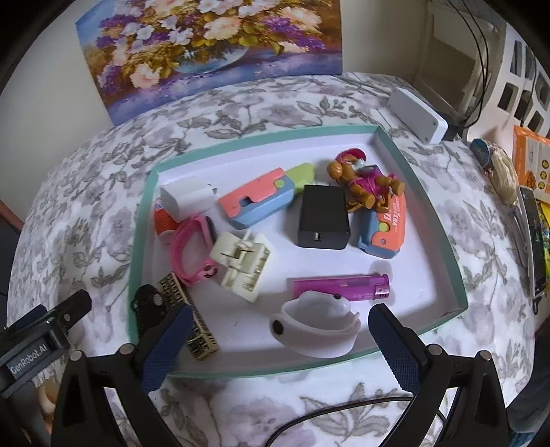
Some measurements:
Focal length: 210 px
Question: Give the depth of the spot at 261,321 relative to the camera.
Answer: 163 mm

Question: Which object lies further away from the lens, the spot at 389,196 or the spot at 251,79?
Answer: the spot at 251,79

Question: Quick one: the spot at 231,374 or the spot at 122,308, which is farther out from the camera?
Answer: the spot at 122,308

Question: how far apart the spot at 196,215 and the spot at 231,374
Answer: 144 mm

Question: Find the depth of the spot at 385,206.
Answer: 163 mm

